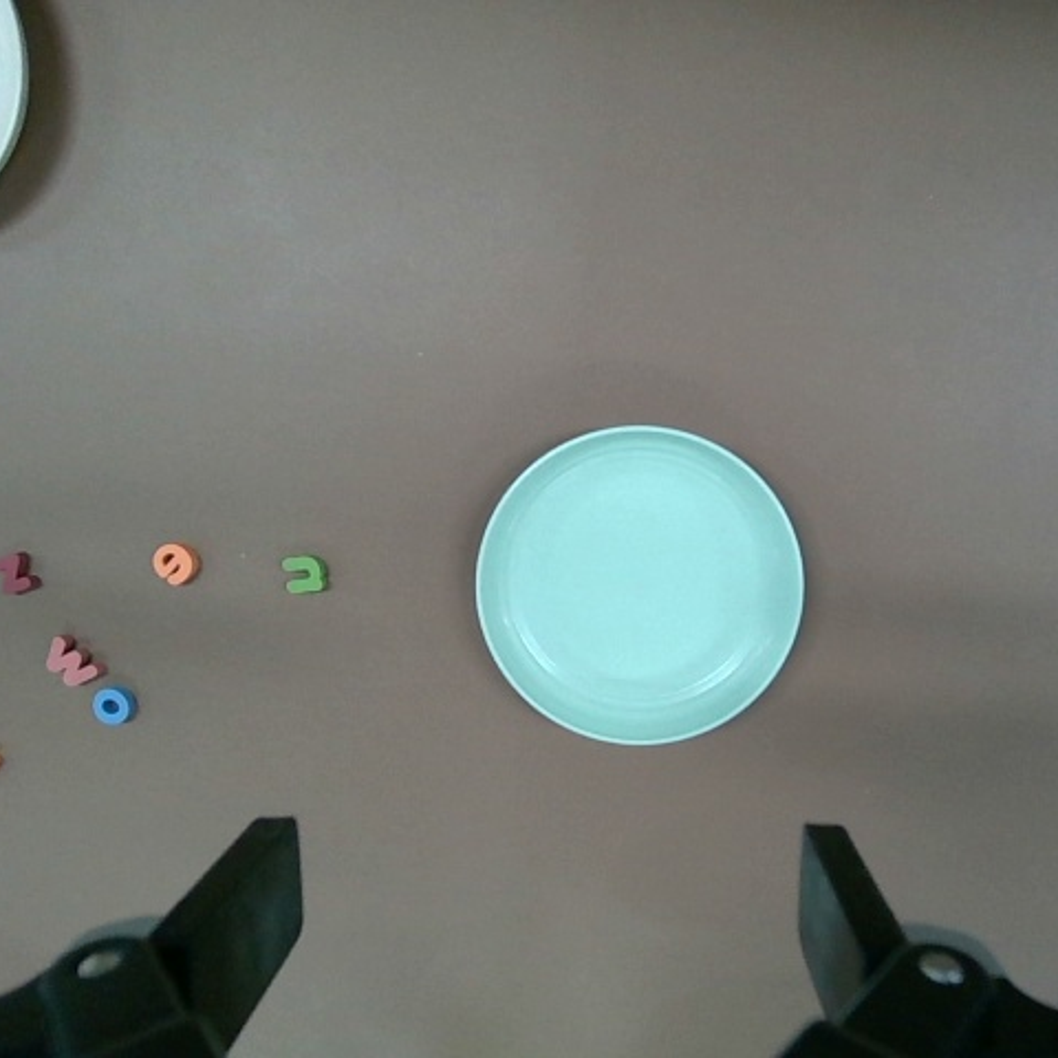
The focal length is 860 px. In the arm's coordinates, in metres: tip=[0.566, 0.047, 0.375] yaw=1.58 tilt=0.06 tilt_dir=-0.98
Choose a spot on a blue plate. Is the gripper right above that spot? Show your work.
Blue plate: at (640, 567)
Spot straight below the gripper: (621, 539)
Gap right in the image ≈ 0.012 m
Gap up in the image ≈ -0.018 m
Image right, in the arm's axes = (cos(yaw), sin(yaw)) = (cos(1.58), sin(1.58)) = (-0.009, 1.000)
Image up, in the arm's axes = (-sin(yaw), cos(yaw)) = (-1.000, -0.009)
Move = gap right × image right + gap up × image up = 0.012 × (-0.009, 1.000) + (-0.018) × (-1.000, -0.009) = (0.018, 0.012) m
Goal = tip + move = (0.566, 0.047) + (0.018, 0.012) = (0.584, 0.059) m
Length of the move = √(0.018² + 0.012²) = 0.022 m
Lined up (within 0.02 m)? 0.022 ≥ 0.02, so no
